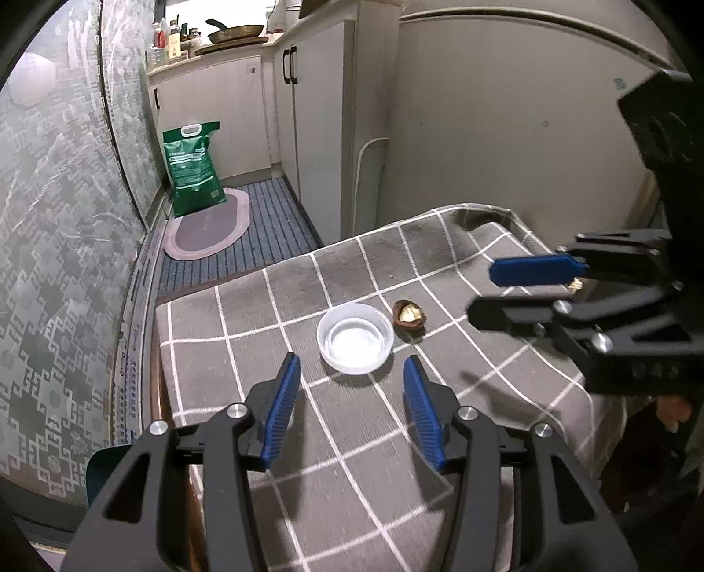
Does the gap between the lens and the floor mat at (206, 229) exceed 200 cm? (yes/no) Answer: No
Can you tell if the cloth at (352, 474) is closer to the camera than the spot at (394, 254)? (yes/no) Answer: Yes
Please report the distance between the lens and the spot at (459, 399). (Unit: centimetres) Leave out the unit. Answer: 12.4
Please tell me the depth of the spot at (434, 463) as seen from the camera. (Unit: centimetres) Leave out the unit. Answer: 6.4
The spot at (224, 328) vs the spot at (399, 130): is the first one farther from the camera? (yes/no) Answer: No
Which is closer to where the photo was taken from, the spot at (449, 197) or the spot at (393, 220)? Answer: spot at (449, 197)
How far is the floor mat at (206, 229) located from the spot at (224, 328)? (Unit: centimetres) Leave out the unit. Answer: 103.0
